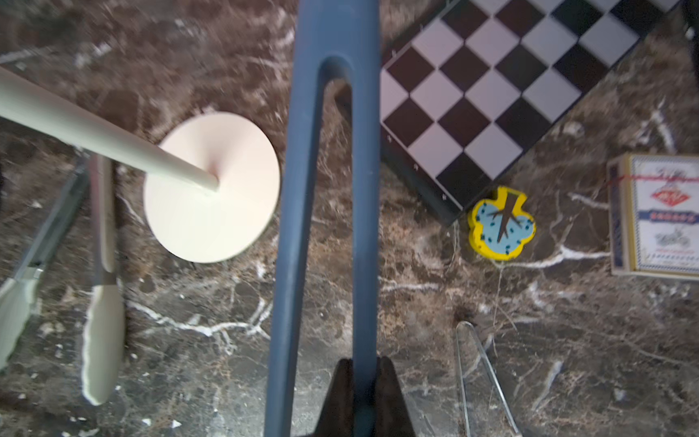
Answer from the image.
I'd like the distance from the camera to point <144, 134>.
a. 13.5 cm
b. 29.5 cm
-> b
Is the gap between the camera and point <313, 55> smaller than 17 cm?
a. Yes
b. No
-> a
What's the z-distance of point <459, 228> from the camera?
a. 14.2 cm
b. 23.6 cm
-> b
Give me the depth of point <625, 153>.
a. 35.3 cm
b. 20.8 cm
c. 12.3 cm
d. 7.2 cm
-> b
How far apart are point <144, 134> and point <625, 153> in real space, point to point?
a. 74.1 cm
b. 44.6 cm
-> b
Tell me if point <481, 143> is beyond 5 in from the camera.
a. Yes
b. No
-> a
